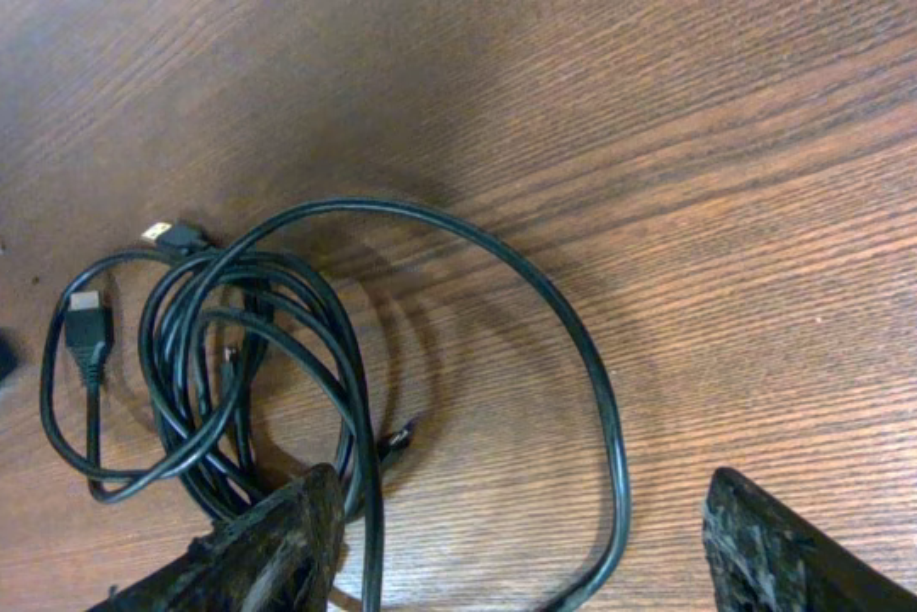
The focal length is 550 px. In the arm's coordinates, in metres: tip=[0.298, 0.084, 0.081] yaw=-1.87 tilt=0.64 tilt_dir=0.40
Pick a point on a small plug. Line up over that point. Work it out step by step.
Small plug: pixel (89, 320)
Going straight down, the gripper lands at: (648, 423)
Offset right in the picture ≈ -0.313 m
Offset up in the picture ≈ 0.033 m
Picture right, in the arm's axes = (cos(yaw), sin(yaw)) = (cos(-1.87), sin(-1.87)) = (-0.295, -0.956)
Picture up, in the arm's axes = (-sin(yaw), cos(yaw)) = (0.956, -0.295)
Move = offset right × picture right + offset up × picture up = -0.313 × (-0.295, -0.956) + 0.033 × (0.956, -0.295) = (0.124, 0.289) m
Target = tip + move = (0.298, 0.084) + (0.124, 0.289) = (0.422, 0.373) m
Distance to move = √(0.124² + 0.289²) = 0.314 m
Lined up already (within 0.02 m)? 0.314 ≥ 0.02, so no
